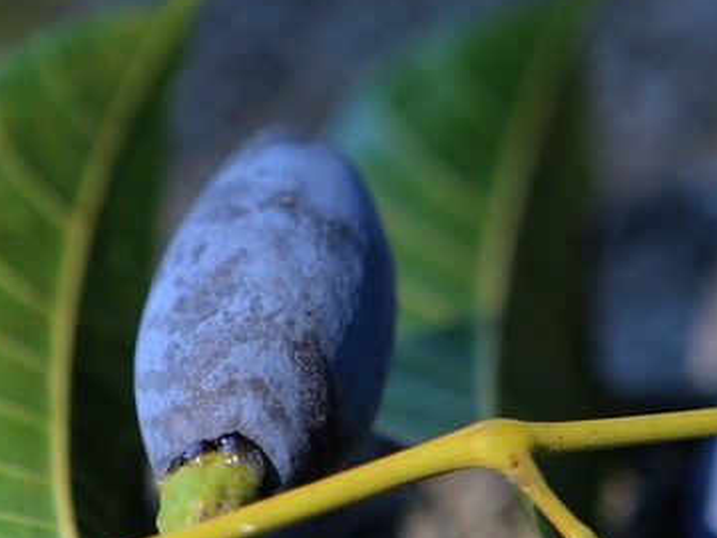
1. What's the depth of the ripe dark purple fruit seen at (x=271, y=315) in this frame? (Unit: inches) A rough figure will do. Tell me briefly.
The camera is 4 in from the ripe dark purple fruit seen at (x=271, y=315).
